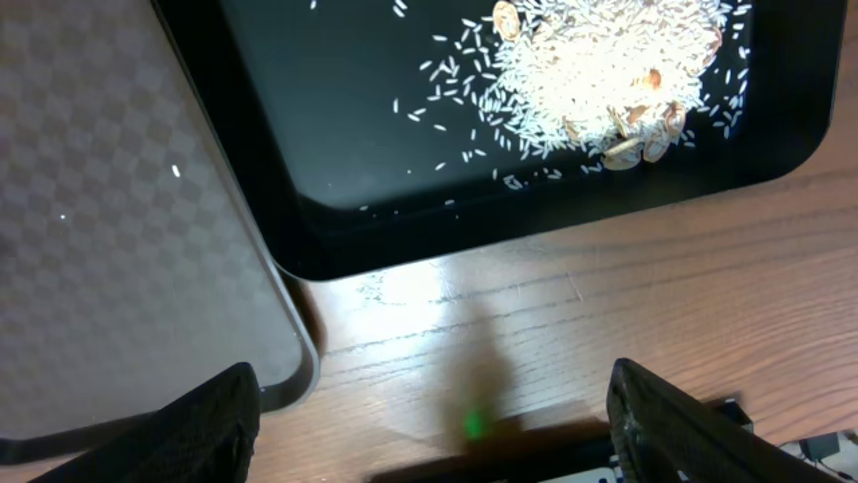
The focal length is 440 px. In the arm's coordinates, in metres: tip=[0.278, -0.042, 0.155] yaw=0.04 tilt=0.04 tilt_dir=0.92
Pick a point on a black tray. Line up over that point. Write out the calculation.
Black tray: at (314, 67)
Spot straight below the gripper: (419, 186)
Error right in the picture ≈ -0.053 m
Error up in the picture ≈ 0.064 m
Picture right, in the arm's axes = (cos(yaw), sin(yaw)) = (cos(0.04), sin(0.04)) = (0.999, 0.040)
Picture up, in the arm's axes = (-sin(yaw), cos(yaw)) = (-0.040, 0.999)
Move = error right × picture right + error up × picture up = -0.053 × (0.999, 0.040) + 0.064 × (-0.040, 0.999) = (-0.056, 0.062) m
Goal = tip + move = (0.278, -0.042) + (-0.056, 0.062) = (0.222, 0.020) m
Distance to move = √((-0.056)² + 0.062²) = 0.084 m
Lined up to begin with (within 0.02 m)? 0.084 ≥ 0.02, so no
